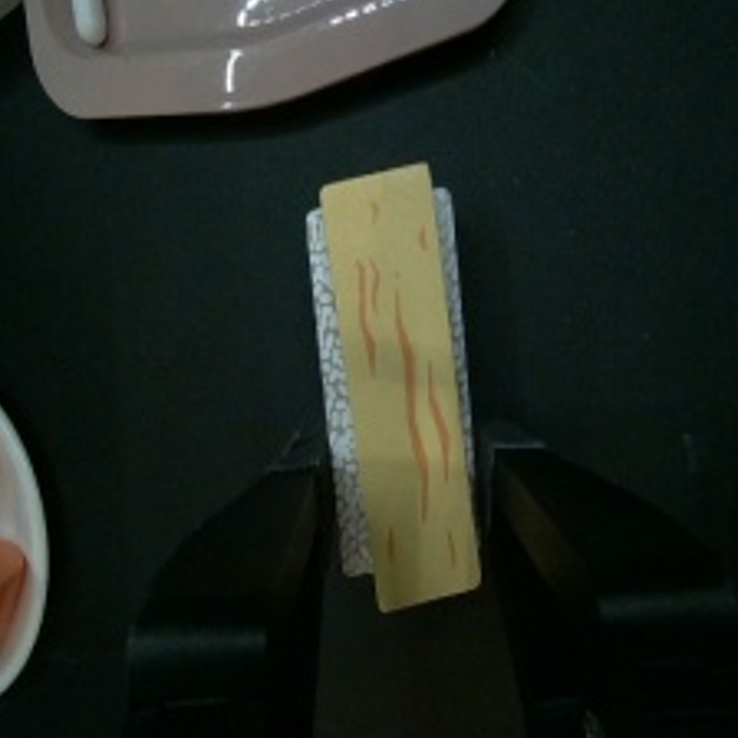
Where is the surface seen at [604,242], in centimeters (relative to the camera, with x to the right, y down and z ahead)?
(6.2, -2.5, 13.6)

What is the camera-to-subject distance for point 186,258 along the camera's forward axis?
0.555ft

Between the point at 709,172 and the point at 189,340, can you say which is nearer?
the point at 709,172

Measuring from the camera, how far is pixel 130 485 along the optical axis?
18.2cm

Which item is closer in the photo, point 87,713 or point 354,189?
point 354,189

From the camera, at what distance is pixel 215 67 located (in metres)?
0.151

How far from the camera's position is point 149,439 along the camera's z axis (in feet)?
0.586

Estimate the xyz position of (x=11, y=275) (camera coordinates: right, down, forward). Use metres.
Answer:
(-0.130, -0.026, 0.188)

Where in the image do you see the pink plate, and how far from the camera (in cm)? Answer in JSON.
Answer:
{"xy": [268, 34], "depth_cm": 14.9}

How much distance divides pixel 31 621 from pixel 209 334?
95 millimetres

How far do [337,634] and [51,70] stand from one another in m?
0.160

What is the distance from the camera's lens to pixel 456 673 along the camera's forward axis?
6.15 inches

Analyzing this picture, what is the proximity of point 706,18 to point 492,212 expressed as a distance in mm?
61

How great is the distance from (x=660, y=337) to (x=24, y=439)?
215mm

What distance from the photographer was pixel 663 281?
133 millimetres

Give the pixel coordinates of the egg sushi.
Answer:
[393,397]

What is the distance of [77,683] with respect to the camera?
0.196 meters

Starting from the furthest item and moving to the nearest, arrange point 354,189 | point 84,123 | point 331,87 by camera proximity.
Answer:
point 84,123 > point 331,87 > point 354,189

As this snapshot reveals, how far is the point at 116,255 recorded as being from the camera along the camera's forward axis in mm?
176
